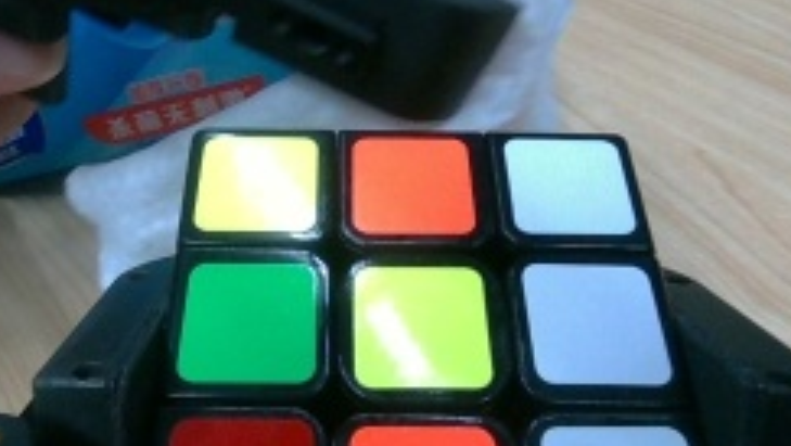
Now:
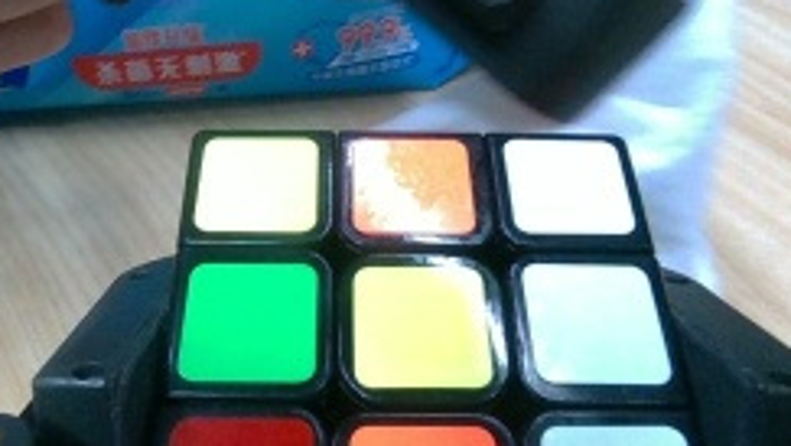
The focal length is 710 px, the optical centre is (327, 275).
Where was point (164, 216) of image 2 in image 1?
hidden
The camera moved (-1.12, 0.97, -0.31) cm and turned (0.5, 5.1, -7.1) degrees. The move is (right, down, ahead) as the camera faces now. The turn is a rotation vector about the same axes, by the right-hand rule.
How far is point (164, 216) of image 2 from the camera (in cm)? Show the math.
Match in image 1: hidden, so can't triangulate
Depth ≈ 22.1 cm
